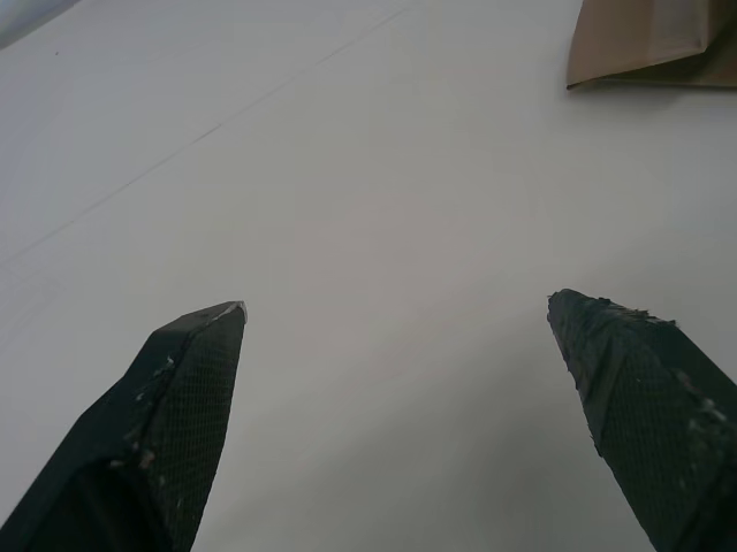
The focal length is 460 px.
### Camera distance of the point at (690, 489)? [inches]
Roughly 2.4 in.

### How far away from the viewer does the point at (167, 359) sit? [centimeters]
It's 6.8 cm away.

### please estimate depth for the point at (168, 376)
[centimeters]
Approximately 6.5 cm.

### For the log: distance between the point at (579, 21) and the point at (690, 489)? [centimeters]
Approximately 23.1 cm.

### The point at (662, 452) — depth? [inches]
Somewhere near 2.6 in.

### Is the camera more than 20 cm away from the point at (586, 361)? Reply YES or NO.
NO

